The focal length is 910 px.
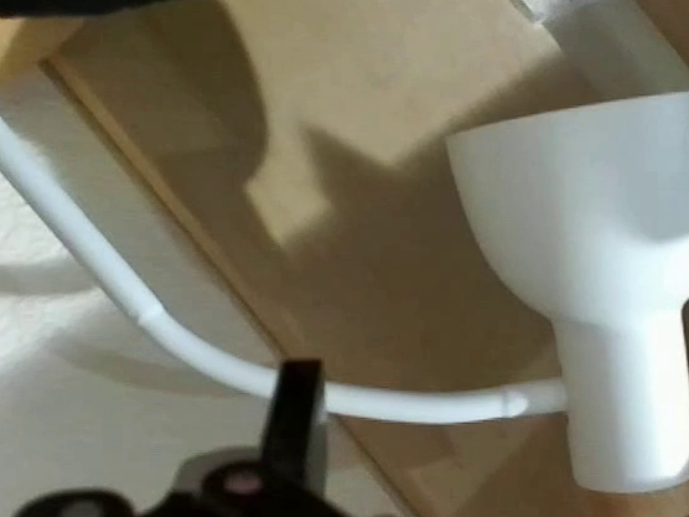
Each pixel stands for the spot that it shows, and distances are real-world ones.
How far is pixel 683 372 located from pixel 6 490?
305 mm

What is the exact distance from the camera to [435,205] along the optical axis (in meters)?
0.539

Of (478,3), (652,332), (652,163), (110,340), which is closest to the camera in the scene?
(652,163)

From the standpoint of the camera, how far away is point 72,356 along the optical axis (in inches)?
17.97

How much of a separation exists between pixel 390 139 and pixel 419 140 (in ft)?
0.064

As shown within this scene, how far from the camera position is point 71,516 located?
10.6 centimetres

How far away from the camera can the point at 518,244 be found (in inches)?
13.48

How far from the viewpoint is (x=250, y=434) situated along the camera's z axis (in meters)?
0.473

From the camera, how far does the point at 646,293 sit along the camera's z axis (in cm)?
33.5

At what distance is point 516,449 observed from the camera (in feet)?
1.631

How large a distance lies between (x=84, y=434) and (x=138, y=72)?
192mm

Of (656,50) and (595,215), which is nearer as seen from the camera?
(595,215)

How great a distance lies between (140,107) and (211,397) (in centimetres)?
15.7

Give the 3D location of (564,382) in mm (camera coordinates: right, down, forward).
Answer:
(91, 51, 370)

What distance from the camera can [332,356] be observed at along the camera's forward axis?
0.480 meters

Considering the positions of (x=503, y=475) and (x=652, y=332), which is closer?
(x=652, y=332)

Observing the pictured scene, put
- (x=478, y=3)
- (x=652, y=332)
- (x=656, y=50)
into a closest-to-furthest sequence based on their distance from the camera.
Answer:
(x=652, y=332), (x=478, y=3), (x=656, y=50)

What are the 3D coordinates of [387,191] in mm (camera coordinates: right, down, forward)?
(25, -39, 530)

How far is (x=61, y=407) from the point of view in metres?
0.446

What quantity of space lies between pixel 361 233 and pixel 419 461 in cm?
13.1

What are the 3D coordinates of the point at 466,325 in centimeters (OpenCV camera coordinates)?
(7.0, 3.9, 51.7)

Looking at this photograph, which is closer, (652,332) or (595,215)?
(595,215)

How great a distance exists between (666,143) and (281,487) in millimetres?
243
